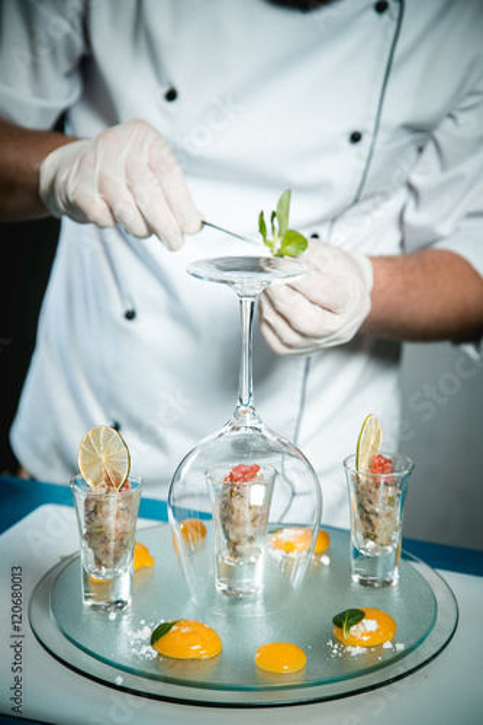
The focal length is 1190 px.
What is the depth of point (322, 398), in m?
1.312
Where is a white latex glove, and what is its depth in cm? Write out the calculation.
Pixel: (121, 184)
Edges: (42, 163), (199, 213)
Span in the image = sqrt((199 - 42)^2 + (213 - 163)^2) = 165 px
Physical span ≈ 15.1 cm
Distance from the camera = focal length * physical span / span in the image = 1190 * 15.1 / 165 = 108.9 cm
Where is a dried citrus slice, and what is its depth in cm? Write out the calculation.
Pixel: (103, 457)
Edges: (96, 425), (112, 486)
Span in the image = sqrt((112 - 96)^2 + (486 - 425)^2) = 63 px
Physical span ≈ 4.7 cm
Distance from the camera = focal length * physical span / span in the image = 1190 * 4.7 / 63 = 88.8 cm
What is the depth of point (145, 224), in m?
1.086
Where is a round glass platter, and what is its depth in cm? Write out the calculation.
Pixel: (241, 632)
Edges: (35, 632), (453, 630)
Span in the image = sqrt((453 - 35)^2 + (632 - 630)^2) = 418 px
Physical span ≈ 29.6 cm
Distance from the camera = focal length * physical span / span in the image = 1190 * 29.6 / 418 = 84.3 cm
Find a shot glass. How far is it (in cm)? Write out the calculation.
Pixel: (106, 543)
Edges: (106, 490), (108, 611)
Span in the image = sqrt((108 - 106)^2 + (611 - 490)^2) = 121 px
Physical span ≈ 8.7 cm
Distance from the camera = focal length * physical span / span in the image = 1190 * 8.7 / 121 = 85.6 cm
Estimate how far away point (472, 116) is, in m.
1.268
